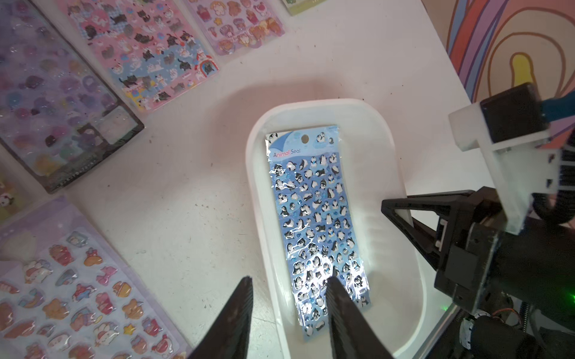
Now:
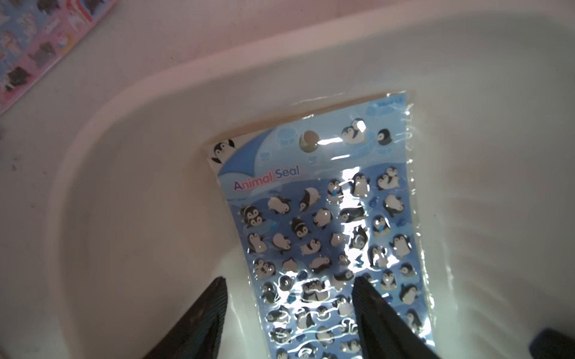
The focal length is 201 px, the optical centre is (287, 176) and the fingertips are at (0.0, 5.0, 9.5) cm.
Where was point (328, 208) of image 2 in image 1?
[310, 169]
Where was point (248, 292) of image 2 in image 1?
[274, 213]
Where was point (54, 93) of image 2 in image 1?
[182, 106]
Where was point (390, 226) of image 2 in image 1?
[334, 178]
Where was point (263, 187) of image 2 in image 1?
[285, 156]
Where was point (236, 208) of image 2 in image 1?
[272, 165]
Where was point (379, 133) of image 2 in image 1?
[329, 139]
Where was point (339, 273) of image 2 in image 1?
[316, 200]
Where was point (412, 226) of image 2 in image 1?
[342, 178]
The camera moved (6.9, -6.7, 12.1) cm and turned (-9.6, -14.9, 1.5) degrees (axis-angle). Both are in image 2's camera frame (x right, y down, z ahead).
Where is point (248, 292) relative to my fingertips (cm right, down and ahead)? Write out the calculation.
Match in image 1: (274, 213)
Lens distortion: small
Corrected for the turn = (274, 213) rotated by (9.6, 14.9, -1.5) degrees = (327, 179)
Parallax in y = 179 − 292 = -113 px
Pixels from centre = 179 − 176 = 3 px
Depth = (focal length × move down − pixels from centre × move ahead) / parallax = (201 × (-6.7) − 3 × 12.1) / (-113) = (-1346.7 − 36.3) / (-113) = -1383 / (-113) = 12.2 cm
Right of the camera ≈ -2.4 cm
Down from the camera ≈ 6.5 cm
Offset = (right, down, depth) − fingertips = (-2.4, 6.5, 12.2) − (0.0, 5.0, 9.5) = (-2.4, 1.5, 2.7) cm
Is that point where the fingertips would close? no
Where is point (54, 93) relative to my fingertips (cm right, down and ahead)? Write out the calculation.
Match in image 1: (182, 106)
Lens distortion: small
Corrected for the turn = (182, 106) rotated by (9.6, 14.9, -1.5) degrees = (235, 77)
Parallax in x = 235 − 54 = 181 px
Pixels from centre = 235 − 287 = -52 px
Depth = (focal length × move right − pixels from centre × move ahead) / parallax = (201 × 6.9 − (-52) × 12.1) / 181 = (1386.9 − (-629.2)) / 181 = 2016.1 / 181 = 11.1 cm
Right of the camera ≈ -12.9 cm
Down from the camera ≈ -4.4 cm
Offset = (right, down, depth) − fingertips = (-12.9, -4.4, 11.1) − (0.0, 5.0, 9.5) = (-12.9, -9.4, 1.6) cm
Is that point where the fingertips would close? no
